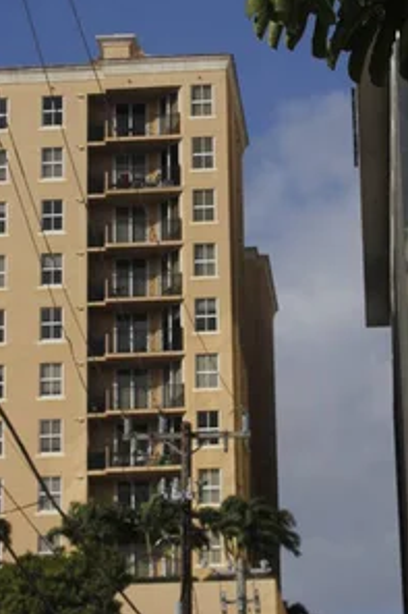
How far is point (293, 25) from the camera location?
6.46 meters

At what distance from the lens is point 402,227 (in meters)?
69.3

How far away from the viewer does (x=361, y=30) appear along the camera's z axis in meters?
6.73

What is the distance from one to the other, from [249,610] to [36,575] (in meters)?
14.0

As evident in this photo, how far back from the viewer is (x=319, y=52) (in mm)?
6676

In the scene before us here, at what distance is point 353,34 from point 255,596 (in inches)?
2812

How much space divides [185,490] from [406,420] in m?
35.5

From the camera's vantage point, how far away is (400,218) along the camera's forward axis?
71703mm

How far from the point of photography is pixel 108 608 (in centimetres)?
6468

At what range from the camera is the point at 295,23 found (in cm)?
645

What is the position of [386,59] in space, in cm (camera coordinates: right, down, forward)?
(72, -98, 684)

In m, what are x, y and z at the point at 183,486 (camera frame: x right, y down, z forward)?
(-0.50, 4.33, 42.24)

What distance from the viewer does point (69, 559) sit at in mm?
69058

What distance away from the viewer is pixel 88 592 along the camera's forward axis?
215 feet

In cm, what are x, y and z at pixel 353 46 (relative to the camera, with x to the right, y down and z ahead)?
(58, -102, 675)
